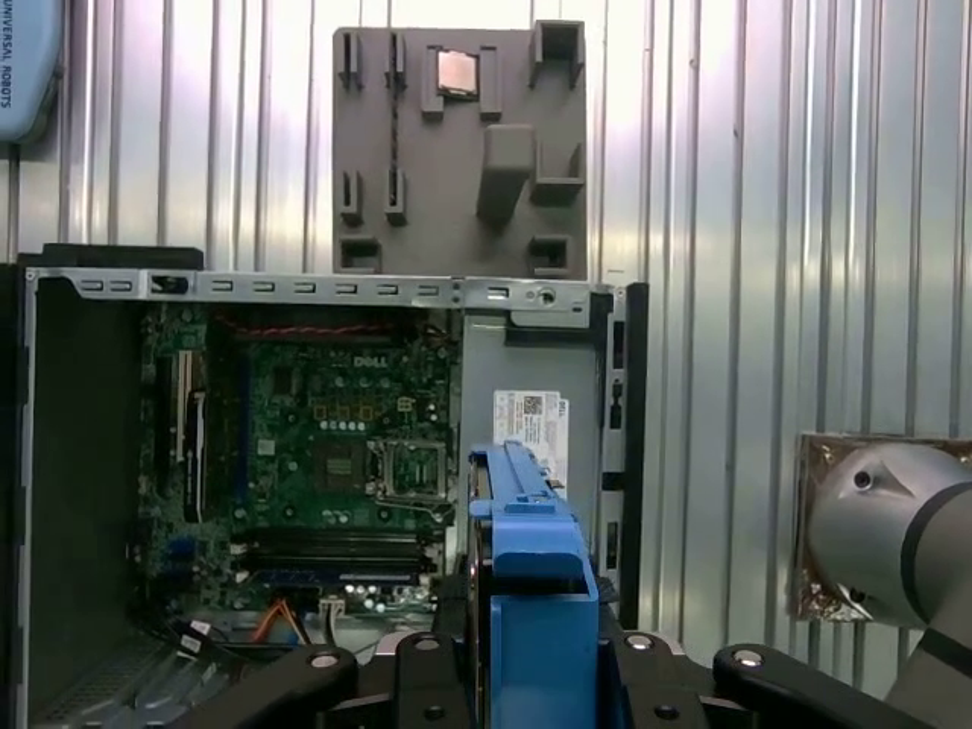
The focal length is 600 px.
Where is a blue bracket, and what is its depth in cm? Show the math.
Position in the image: (544, 585)
Opposite edges: (493, 591), (594, 580)
Size in pixels = sqrt((594 - 493)^2 + (591 - 580)^2) = 102 px
Actual size: about 2.1 cm
Depth = focal length * actual size / size in pixels = 600 * 2.1 / 102 = 12.4 cm
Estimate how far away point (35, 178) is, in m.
0.49
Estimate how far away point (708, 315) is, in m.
0.51
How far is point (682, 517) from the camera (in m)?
0.51
